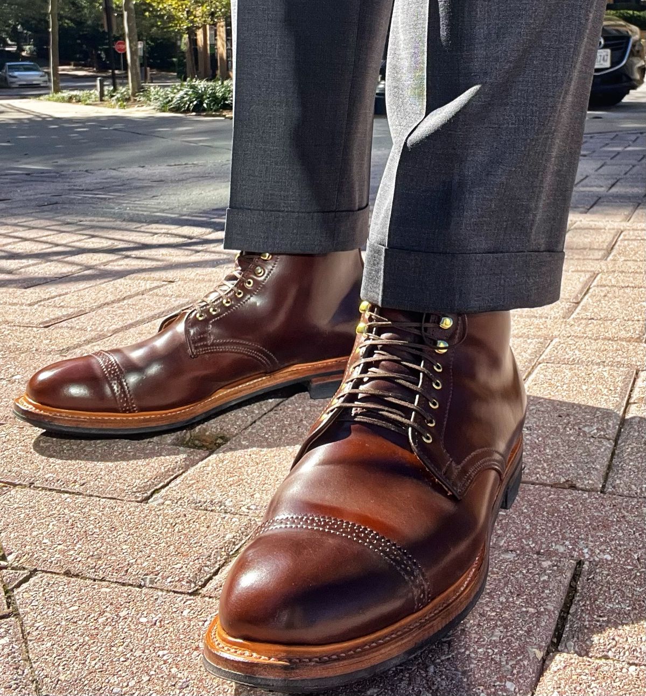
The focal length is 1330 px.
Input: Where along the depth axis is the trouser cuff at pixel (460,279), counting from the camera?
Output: 110.9 centimeters
